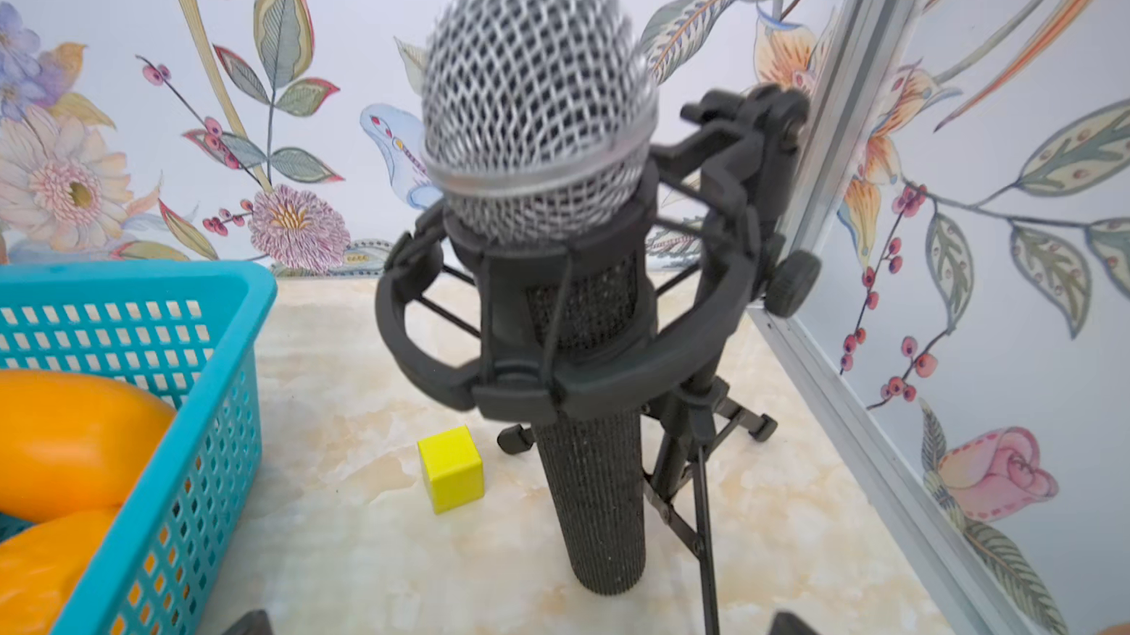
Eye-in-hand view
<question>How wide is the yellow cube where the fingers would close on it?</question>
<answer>1.2 in</answer>
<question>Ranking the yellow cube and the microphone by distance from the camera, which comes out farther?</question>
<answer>The yellow cube</answer>
